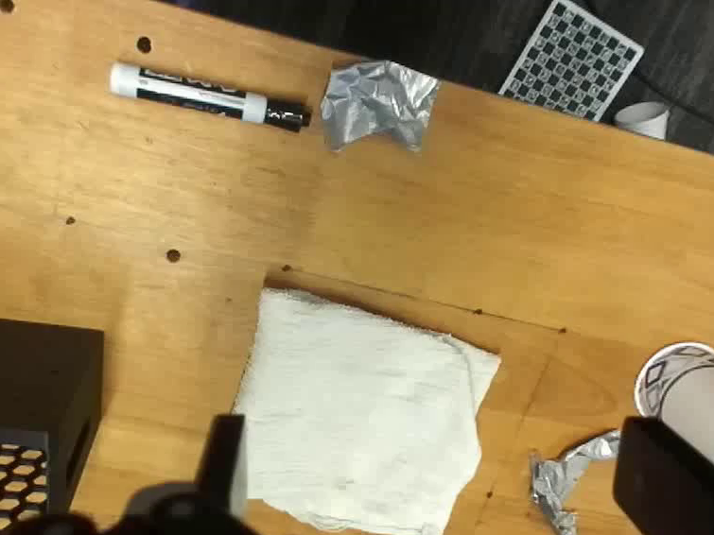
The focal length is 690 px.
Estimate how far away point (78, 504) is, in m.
0.552
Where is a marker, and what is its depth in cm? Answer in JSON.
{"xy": [206, 97], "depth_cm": 41.4}
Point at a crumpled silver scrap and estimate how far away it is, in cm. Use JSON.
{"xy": [379, 102], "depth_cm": 43.1}
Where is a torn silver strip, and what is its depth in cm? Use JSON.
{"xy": [555, 478], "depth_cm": 56.3}
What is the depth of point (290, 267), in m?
0.480
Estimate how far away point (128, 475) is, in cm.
54.4
